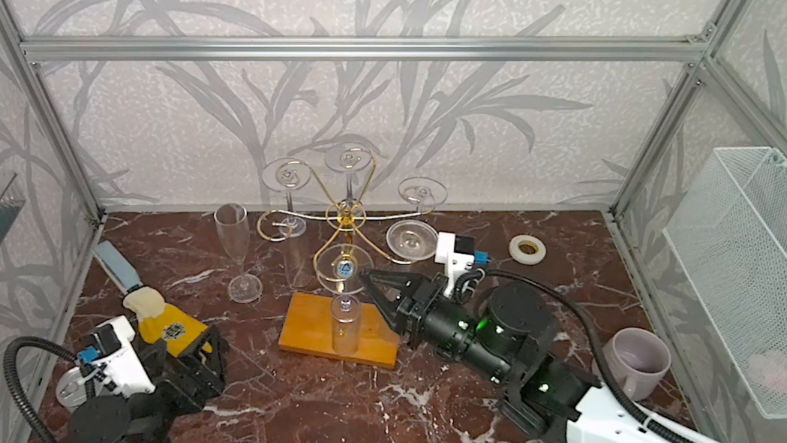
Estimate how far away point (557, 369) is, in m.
0.584
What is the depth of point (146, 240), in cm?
119.1
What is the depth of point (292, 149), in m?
1.169
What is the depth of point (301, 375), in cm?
97.8
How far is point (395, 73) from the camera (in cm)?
103.3
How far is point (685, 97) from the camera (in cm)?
103.0
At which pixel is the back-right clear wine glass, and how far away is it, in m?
(422, 194), 0.800 m
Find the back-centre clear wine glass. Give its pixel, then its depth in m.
(344, 159), 0.830 m
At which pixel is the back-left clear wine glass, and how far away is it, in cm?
(284, 179), 79.6 cm
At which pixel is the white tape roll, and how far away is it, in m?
(524, 249), 1.162 m
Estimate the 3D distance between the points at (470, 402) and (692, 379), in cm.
44.2
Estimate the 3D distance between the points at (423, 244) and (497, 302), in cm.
20.2
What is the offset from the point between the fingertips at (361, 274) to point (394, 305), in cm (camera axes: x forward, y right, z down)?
-4.8, 3.6, 3.4
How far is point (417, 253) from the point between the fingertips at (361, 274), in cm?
8.8
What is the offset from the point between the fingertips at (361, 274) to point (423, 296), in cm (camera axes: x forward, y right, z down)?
-7.5, 6.5, 2.3
